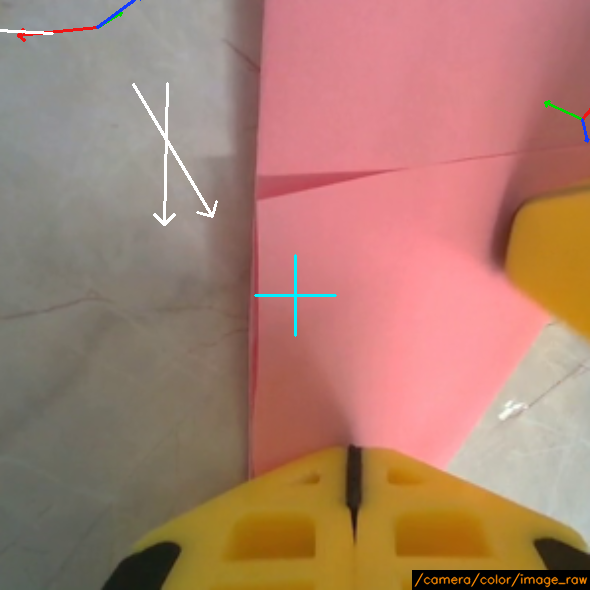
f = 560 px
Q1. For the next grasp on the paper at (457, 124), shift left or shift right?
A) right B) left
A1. A

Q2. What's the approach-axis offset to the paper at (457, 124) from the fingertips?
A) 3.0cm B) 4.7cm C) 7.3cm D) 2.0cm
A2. D

